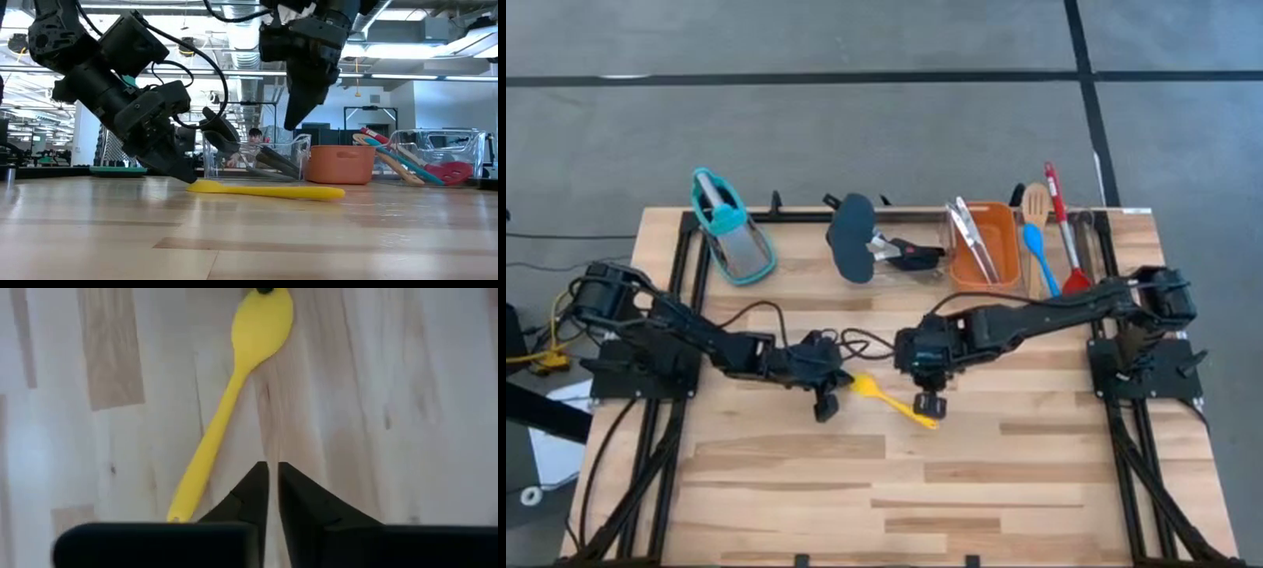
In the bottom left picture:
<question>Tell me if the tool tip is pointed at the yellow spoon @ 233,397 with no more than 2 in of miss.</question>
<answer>Yep</answer>
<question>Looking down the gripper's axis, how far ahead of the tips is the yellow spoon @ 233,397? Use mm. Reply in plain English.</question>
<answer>The approach-axis offset between the TCP and the yellow spoon @ 233,397 is 89 mm.</answer>
